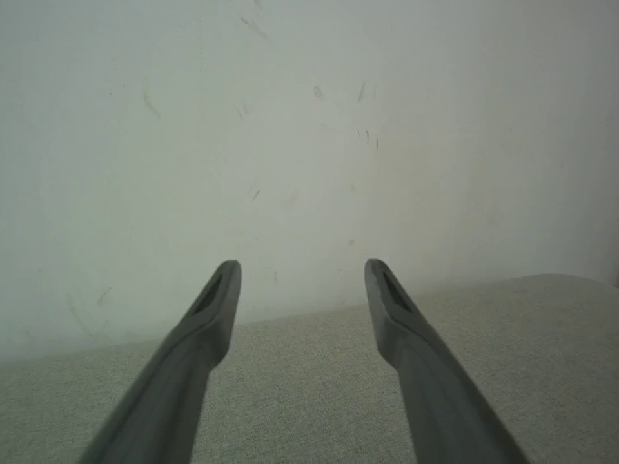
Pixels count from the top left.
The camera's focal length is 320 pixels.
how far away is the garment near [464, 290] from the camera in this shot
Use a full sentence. I can't see the garment here.
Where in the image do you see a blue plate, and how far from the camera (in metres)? I can't answer that: there isn't a blue plate in the photo.
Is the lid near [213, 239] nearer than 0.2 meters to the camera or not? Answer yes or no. I don't see any lid in this image.
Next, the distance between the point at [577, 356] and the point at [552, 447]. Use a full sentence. The distance of the point at [577, 356] from the point at [552, 447] is about 0.141 meters.
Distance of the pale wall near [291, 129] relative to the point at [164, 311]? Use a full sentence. A straight line from the point at [164, 311] to the pale wall near [291, 129] would be 0.302 meters long.
